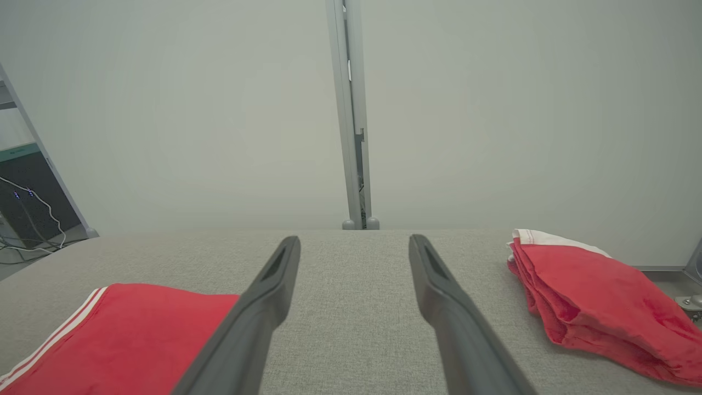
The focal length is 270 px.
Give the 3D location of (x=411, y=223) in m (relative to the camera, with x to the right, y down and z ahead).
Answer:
(0.183, 0.013, 0.805)

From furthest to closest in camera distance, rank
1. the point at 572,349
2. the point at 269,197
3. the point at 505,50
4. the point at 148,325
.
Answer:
the point at 269,197, the point at 505,50, the point at 148,325, the point at 572,349

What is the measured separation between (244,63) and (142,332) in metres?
0.64

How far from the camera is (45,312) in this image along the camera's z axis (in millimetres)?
379

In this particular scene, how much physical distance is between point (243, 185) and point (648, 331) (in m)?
0.85

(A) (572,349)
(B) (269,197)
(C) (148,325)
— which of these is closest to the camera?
(A) (572,349)

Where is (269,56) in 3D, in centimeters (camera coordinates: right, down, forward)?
(-19.7, -39.7, 65.8)

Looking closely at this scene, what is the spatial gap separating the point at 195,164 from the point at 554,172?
0.99 metres

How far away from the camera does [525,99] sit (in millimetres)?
622

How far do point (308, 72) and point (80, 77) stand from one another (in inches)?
25.96

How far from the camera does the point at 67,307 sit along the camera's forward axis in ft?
1.26

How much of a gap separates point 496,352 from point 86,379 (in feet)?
1.15

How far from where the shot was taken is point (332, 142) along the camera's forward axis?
72.9cm

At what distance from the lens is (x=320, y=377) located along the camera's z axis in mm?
250

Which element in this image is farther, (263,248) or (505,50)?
(505,50)

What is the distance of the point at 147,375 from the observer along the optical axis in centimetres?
23.9

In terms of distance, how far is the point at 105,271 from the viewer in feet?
1.54

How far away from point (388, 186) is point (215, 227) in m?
0.58

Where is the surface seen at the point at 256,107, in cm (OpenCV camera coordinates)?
(-24.4, -29.3, 71.2)

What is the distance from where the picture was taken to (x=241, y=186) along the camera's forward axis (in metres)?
0.81

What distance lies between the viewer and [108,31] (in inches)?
26.35

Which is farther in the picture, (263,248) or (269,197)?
(269,197)

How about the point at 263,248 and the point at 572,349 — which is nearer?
the point at 572,349
